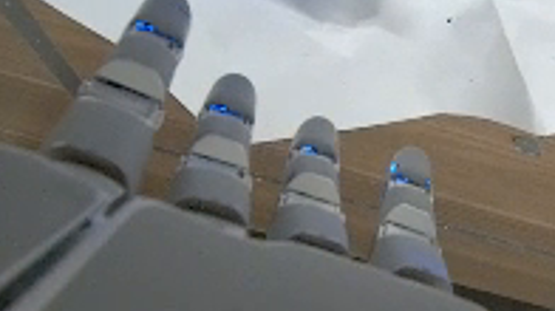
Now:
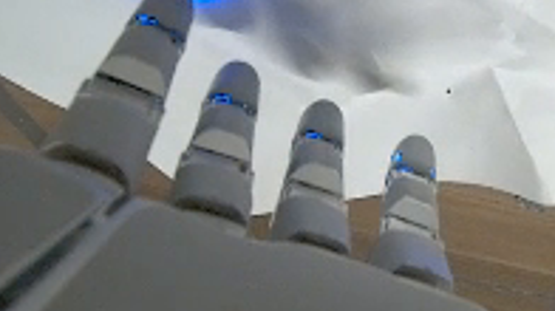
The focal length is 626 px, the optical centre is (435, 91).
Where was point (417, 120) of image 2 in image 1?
[418, 49]
